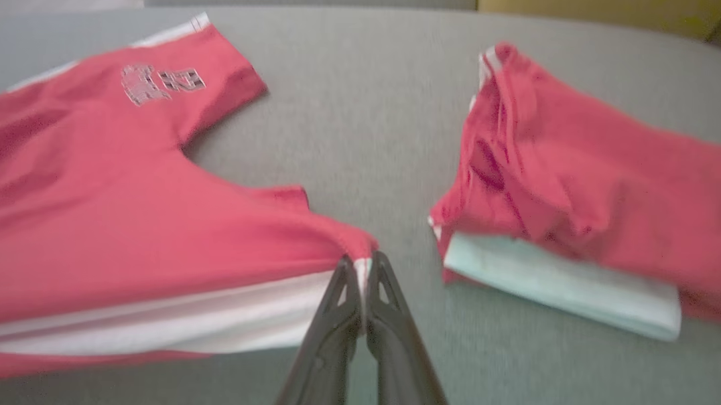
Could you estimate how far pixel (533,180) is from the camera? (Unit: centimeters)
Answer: It's 17.0 centimeters away.
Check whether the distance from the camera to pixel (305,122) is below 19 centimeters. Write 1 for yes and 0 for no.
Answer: 0
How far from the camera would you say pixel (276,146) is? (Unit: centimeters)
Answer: 25.6 centimeters from the camera.
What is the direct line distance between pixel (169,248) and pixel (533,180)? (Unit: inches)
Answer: Roughly 7.6 inches.
